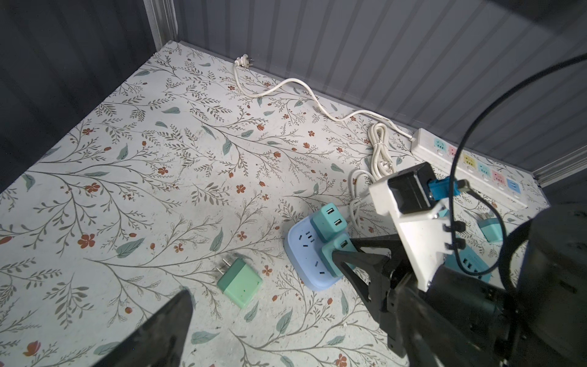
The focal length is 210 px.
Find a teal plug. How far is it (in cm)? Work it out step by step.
Location: (329, 223)
Endpoints: (316, 230), (340, 213)
Apparent span = sqrt((340 - 316)**2 + (230 - 213)**2) = 29 px
Real span ~ 4.3 cm
Depth = focal length * real span / apparent span = 210 * 4.3 / 29 = 31.1 cm
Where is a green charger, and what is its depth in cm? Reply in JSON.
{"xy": [239, 283], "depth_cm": 26.4}
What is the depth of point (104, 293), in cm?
24.6
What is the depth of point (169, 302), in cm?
8.3
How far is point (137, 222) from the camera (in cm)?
29.3
